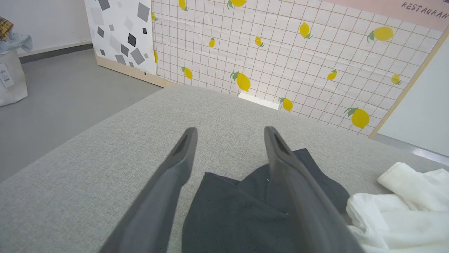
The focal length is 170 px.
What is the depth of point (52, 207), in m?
0.170
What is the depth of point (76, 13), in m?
1.391
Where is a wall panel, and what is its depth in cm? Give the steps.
Location: (298, 63)
Opposite edges: (154, 15), (407, 84)
Apparent span = sqrt((407 - 154)^2 + (84 - 15)^2) = 262 px
Actual span ≈ 124.6 cm
Distance = focal length * actual span / apparent span = 170 * 124.6 / 262 = 80.8 cm
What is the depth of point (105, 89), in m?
1.091
